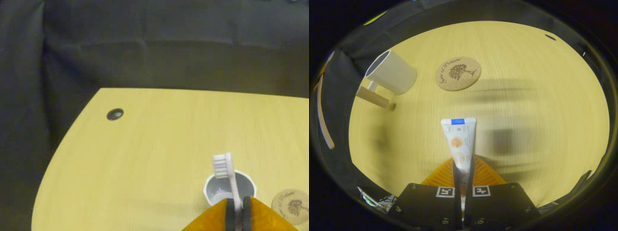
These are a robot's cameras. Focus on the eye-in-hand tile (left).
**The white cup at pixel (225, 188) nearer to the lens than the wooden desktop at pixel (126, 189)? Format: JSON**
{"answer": true}

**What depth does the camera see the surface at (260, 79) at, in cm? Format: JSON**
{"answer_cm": 60.3}

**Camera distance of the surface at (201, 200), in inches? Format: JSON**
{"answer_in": 14.9}

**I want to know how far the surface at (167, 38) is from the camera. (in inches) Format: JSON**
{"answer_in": 25.0}

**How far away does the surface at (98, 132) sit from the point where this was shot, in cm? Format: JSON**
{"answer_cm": 61.9}

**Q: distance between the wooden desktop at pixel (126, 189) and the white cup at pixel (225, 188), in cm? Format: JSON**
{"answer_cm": 24.5}

